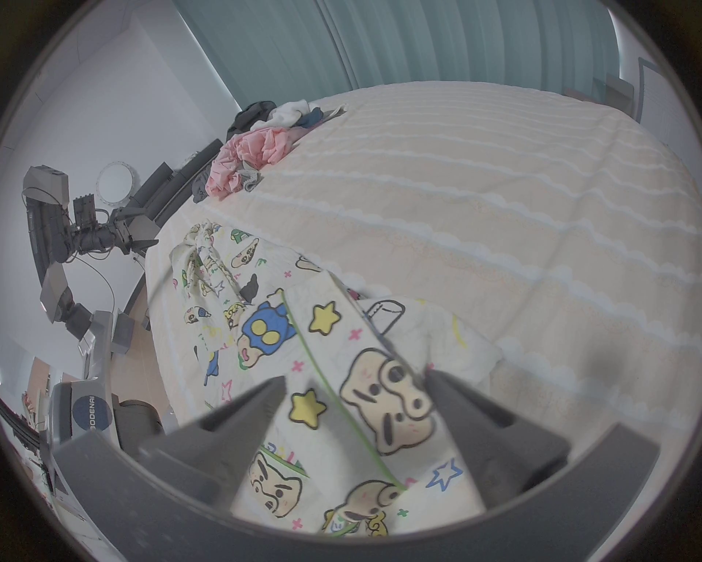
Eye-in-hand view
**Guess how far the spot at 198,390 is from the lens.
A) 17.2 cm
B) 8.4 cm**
A

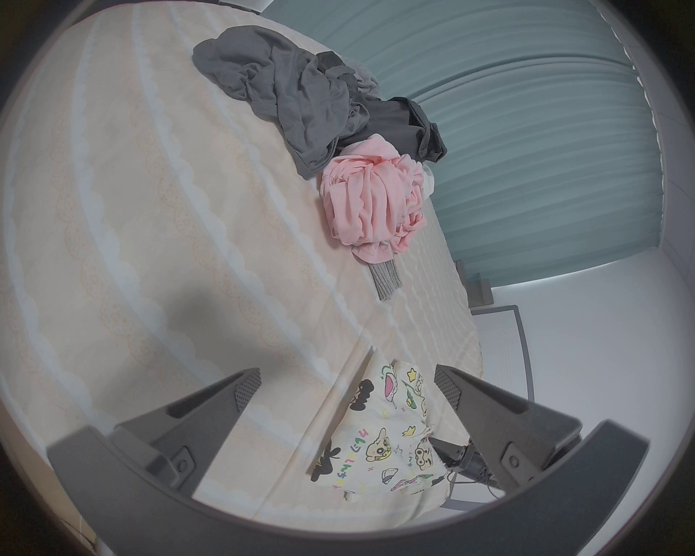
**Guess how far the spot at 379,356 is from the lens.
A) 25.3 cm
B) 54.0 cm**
A

